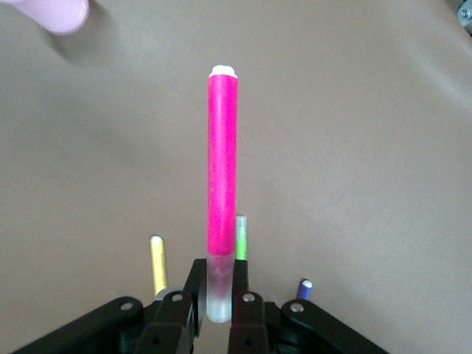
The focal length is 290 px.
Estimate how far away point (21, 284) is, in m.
0.44
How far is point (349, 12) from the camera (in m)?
0.41
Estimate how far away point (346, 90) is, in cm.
41.8
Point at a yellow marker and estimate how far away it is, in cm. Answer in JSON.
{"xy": [158, 254], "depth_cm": 43.1}
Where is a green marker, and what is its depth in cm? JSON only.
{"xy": [241, 219], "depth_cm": 42.9}
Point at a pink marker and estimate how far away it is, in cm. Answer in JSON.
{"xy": [222, 80], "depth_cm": 12.4}
